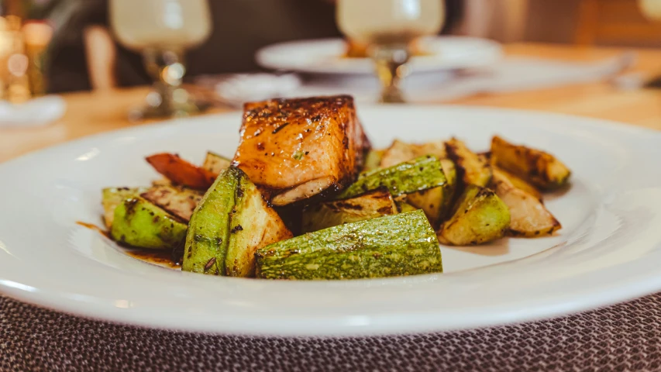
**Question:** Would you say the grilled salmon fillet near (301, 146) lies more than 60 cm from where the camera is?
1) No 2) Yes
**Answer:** 1) No

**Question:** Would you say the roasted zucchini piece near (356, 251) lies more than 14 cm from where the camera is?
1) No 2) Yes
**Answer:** 2) Yes

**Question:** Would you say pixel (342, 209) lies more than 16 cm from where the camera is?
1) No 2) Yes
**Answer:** 2) Yes

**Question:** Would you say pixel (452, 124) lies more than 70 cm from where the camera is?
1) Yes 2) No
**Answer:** 2) No

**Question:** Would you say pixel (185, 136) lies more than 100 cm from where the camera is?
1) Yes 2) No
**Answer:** 2) No

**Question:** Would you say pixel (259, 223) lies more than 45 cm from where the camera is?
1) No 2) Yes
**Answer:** 1) No

